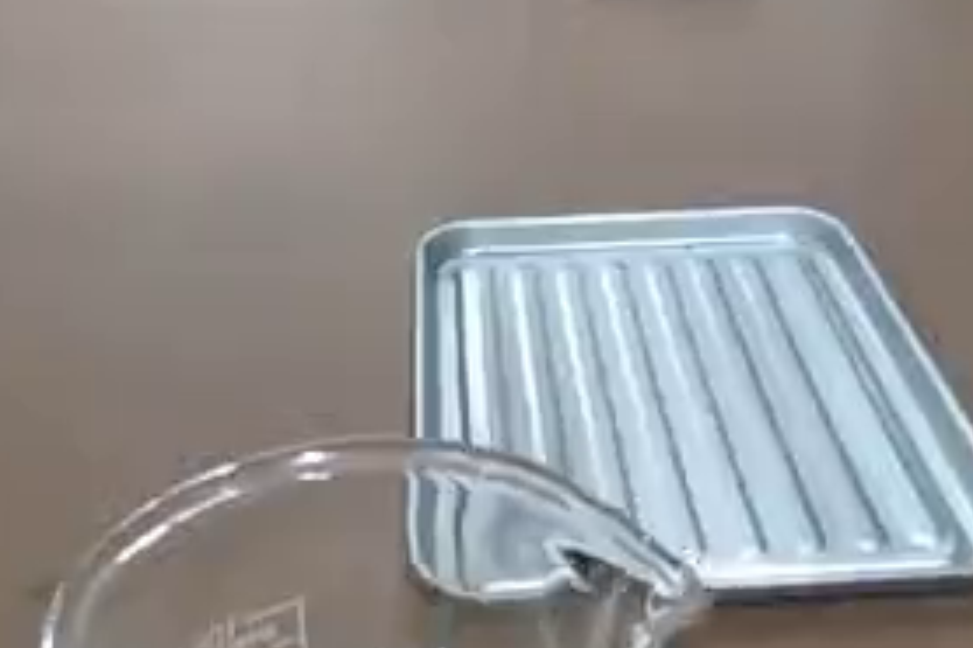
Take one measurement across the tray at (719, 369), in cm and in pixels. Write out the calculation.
True size ≈ 19.6 cm
Edge pixels: (417, 413), (949, 395)
Size in pixels = √((949 - 417)² + (413 - 395)²) = 532 px
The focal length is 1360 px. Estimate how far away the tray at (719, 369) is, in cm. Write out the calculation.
Distance from the camera = focal length × true size / size in pixels = 1360 × 19.6 / 532 = 50.1 cm
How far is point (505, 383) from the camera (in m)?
0.524
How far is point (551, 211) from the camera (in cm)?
67.5
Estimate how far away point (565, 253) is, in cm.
61.7
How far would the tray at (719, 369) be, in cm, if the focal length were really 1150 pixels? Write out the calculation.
Distance from the camera = focal length × true size / size in pixels = 1150 × 19.6 / 532 = 42.4 cm
